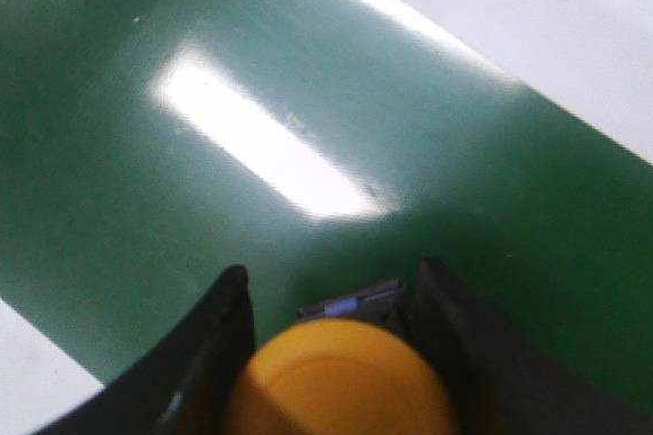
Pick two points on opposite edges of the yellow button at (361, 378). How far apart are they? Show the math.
Real size ≈ 3.2 cm
Edges: (239, 378), (438, 378)
Apparent size = 438 - 239 = 199 px
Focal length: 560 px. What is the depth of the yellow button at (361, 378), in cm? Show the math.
Depth = focal length * real size / apparent size = 560 * 3.2 / 199 = 9.0 cm
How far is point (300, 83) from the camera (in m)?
0.18
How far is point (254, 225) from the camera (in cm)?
17.2
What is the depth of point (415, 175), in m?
0.17
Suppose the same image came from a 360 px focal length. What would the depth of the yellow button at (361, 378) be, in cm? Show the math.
Depth = focal length * real size / apparent size = 360 * 3.2 / 199 = 5.8 cm
